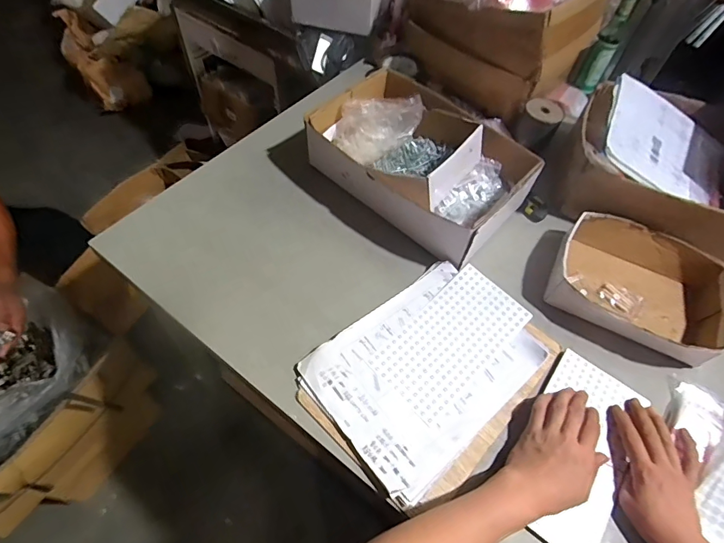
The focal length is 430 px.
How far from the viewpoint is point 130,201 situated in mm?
1193

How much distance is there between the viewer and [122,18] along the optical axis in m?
1.85

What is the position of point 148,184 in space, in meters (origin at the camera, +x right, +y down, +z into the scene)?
(-0.614, -0.250, 1.239)

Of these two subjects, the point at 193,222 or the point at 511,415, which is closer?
the point at 511,415

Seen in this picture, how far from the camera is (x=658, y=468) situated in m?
0.51

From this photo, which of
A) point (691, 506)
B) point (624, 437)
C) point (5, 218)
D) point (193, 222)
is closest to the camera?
point (691, 506)

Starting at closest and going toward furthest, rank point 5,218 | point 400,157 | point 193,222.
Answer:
point 193,222 < point 400,157 < point 5,218

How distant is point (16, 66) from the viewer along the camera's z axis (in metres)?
2.02

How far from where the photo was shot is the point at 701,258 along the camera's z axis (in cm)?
67.4

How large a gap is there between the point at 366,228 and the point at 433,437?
0.36 m

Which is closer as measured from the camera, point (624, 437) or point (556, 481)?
point (556, 481)

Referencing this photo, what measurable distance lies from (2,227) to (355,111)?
2.713 ft

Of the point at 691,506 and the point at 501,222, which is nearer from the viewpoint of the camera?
the point at 691,506

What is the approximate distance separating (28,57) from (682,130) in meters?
2.71

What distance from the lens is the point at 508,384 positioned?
23.41 inches

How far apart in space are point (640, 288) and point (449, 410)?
1.393 feet

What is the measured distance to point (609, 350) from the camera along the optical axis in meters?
0.65

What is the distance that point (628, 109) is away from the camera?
0.74 metres

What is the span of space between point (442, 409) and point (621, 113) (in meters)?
0.60

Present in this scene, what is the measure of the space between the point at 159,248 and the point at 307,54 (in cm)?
66.1

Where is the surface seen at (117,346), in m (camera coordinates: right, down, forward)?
(-0.574, 0.177, 1.009)

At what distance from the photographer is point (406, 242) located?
2.399 ft

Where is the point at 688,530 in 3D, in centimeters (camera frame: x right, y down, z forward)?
(36.0, 28.5, 47.3)
